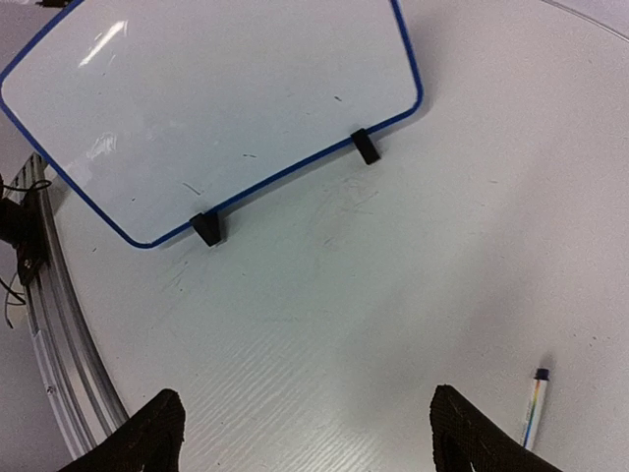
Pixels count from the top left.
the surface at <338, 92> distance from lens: 24.7 cm.
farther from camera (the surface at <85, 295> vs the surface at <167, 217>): The surface at <85, 295>.
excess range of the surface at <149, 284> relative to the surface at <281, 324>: 5.7 cm.
